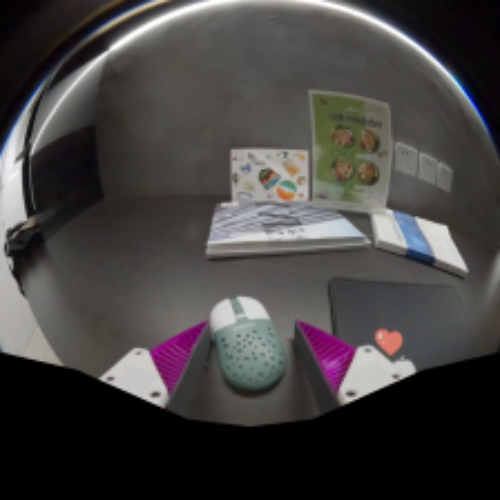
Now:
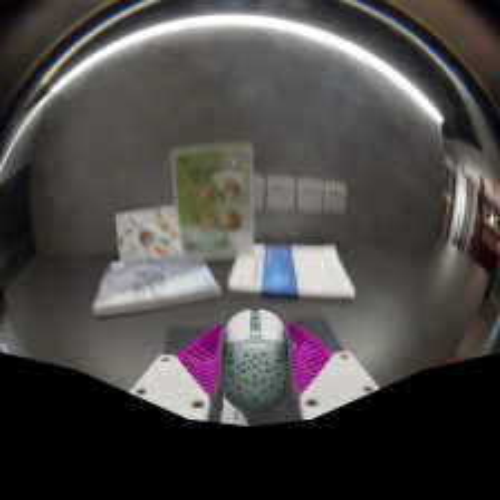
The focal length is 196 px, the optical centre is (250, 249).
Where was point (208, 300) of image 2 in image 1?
[357, 250]
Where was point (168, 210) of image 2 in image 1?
[296, 153]
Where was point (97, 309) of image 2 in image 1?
[213, 247]
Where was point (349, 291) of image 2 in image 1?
[464, 268]
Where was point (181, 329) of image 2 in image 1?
[341, 279]
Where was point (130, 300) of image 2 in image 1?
[264, 239]
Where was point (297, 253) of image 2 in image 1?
[421, 223]
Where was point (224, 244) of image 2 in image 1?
[357, 199]
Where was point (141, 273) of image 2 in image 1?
[267, 213]
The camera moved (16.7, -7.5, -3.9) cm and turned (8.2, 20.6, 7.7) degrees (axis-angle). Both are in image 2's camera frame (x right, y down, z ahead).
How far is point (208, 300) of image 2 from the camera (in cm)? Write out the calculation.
Match in image 1: (357, 250)
Lens distortion: too large to triangulate
Depth ≈ 41.3 cm
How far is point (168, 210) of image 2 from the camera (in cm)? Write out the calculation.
Match in image 1: (296, 153)
Lens distortion: too large to triangulate
Depth ≈ 56.0 cm
